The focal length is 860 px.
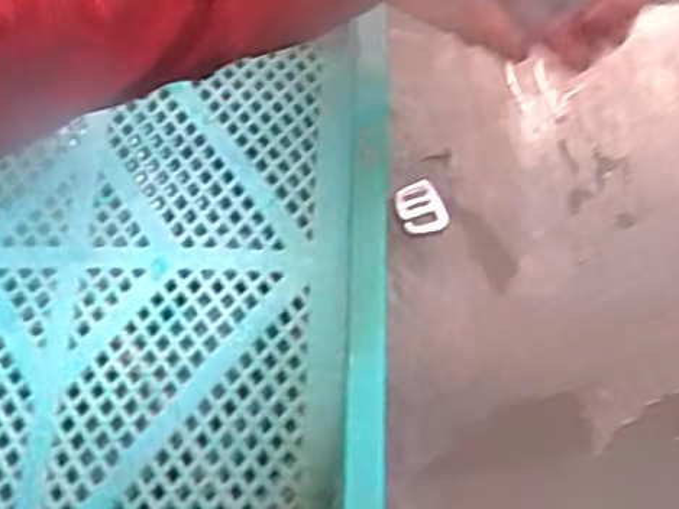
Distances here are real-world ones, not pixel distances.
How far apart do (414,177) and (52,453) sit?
0.875 ft

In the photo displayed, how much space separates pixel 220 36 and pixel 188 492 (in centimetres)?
24.2

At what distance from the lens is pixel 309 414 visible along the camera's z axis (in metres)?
0.47

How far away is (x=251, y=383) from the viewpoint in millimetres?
479

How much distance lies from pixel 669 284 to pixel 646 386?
64mm

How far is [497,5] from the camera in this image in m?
0.37

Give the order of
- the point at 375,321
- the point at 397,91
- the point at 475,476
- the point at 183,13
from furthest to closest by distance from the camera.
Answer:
the point at 397,91, the point at 475,476, the point at 375,321, the point at 183,13

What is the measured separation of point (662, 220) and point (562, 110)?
99mm

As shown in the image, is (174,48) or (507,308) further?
(507,308)

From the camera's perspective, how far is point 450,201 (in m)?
0.54

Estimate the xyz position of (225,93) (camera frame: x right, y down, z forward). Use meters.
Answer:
(-0.075, -0.106, 0.569)

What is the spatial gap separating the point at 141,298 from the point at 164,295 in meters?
0.01

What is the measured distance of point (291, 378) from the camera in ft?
1.58

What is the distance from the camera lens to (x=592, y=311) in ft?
1.60

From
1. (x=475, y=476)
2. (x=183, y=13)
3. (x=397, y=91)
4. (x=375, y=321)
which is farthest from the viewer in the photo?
(x=397, y=91)

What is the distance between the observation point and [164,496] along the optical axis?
1.495ft

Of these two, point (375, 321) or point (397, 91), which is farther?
point (397, 91)

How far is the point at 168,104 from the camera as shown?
56.4cm

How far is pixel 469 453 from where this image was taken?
18.20 inches

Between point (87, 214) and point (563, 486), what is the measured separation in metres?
0.32

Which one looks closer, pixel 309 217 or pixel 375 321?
pixel 375 321

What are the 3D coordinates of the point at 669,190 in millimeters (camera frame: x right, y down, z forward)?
(201, -39, 518)

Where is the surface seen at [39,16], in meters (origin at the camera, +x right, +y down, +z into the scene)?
(-0.099, -0.079, 0.288)
